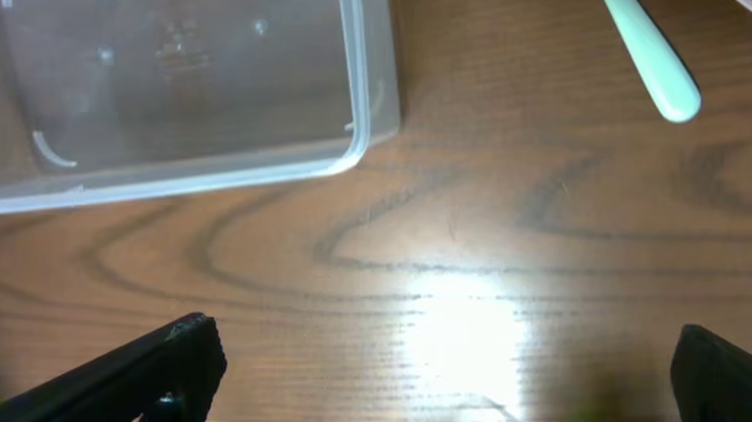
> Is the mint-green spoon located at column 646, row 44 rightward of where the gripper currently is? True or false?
True
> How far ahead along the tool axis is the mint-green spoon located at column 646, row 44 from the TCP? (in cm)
19.3
